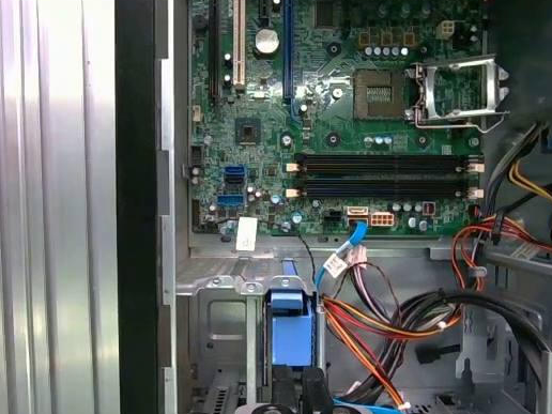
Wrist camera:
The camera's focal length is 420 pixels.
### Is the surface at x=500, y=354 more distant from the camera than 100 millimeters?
Yep

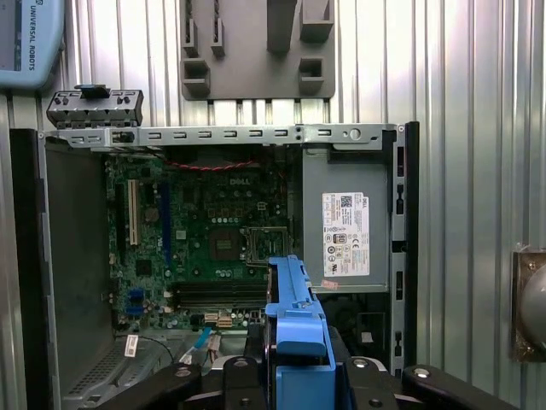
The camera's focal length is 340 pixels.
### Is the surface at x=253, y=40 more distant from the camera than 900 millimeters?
Nope

